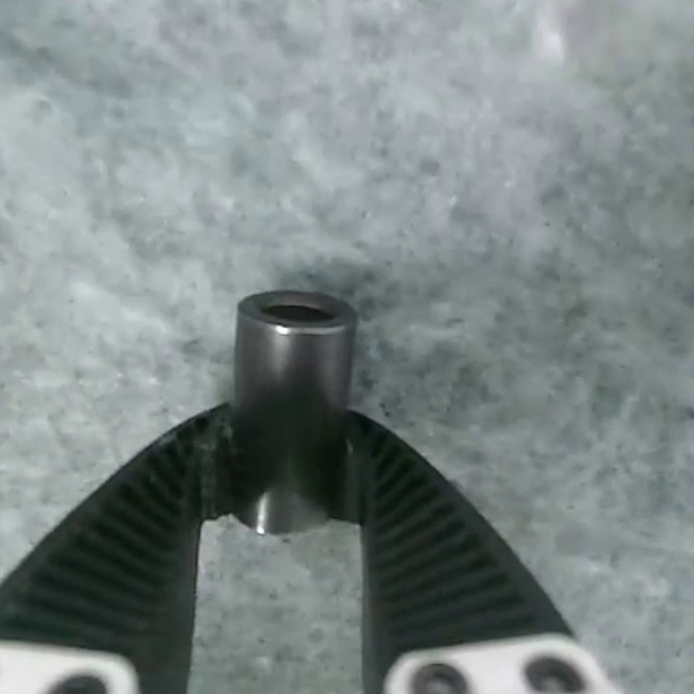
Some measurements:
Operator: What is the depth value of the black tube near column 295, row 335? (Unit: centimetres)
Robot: 10.4 centimetres
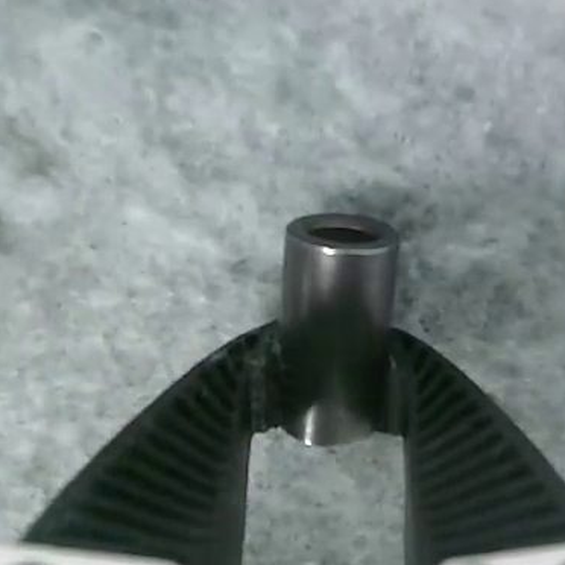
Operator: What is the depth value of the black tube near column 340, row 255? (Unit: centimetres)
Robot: 10.3 centimetres
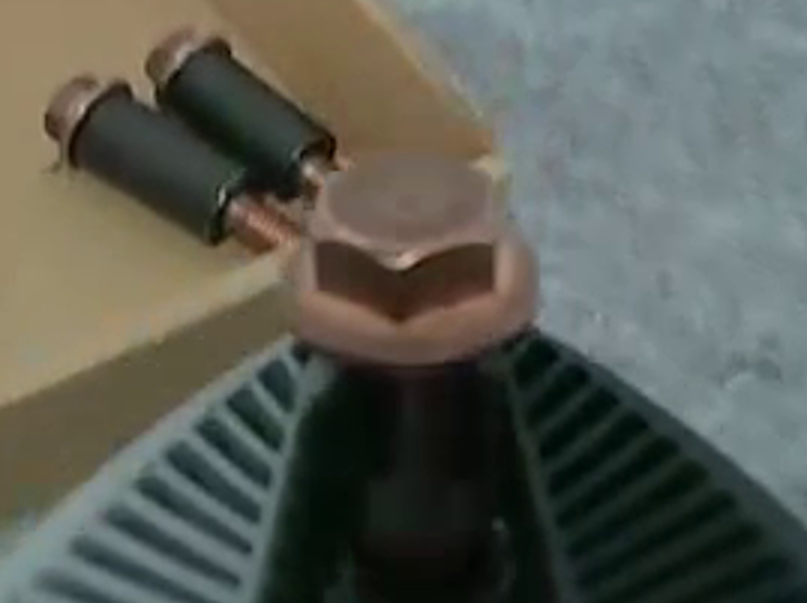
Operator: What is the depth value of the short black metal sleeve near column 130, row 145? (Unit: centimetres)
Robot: 26.2 centimetres
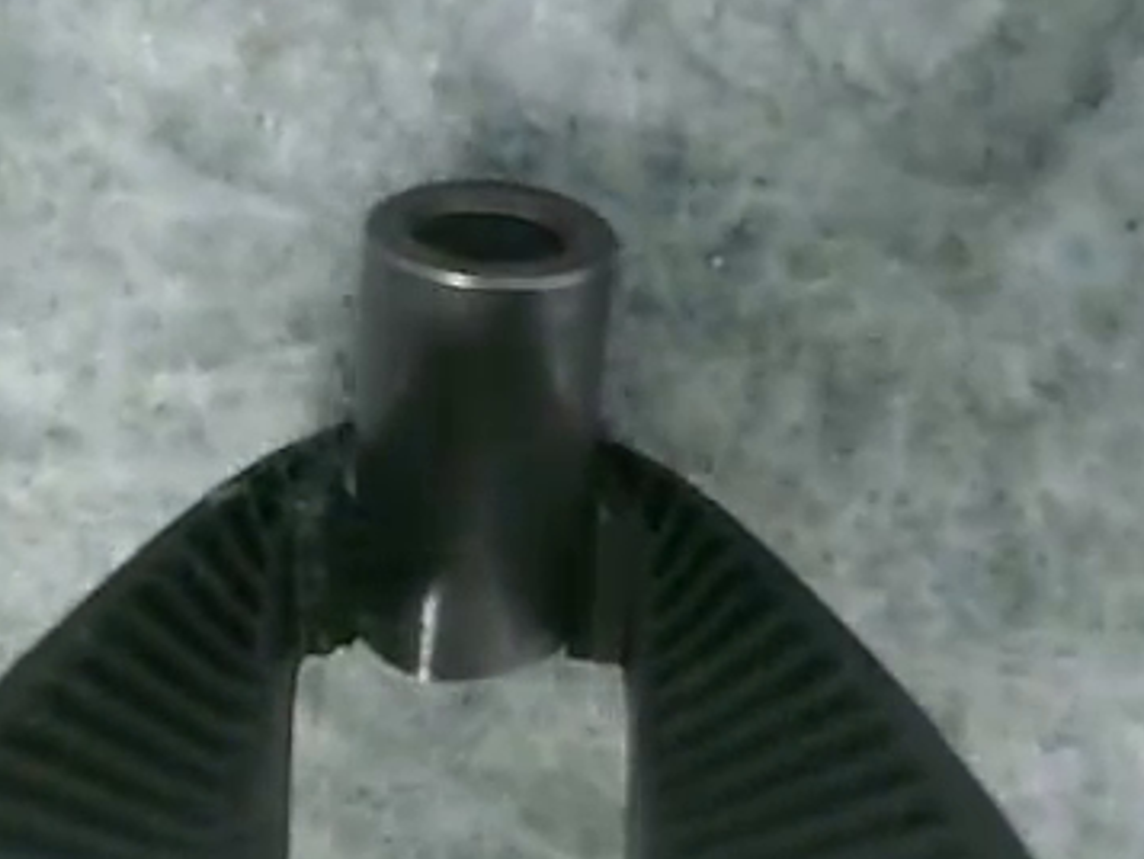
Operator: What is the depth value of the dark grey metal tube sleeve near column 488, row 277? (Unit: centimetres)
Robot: 9.9 centimetres
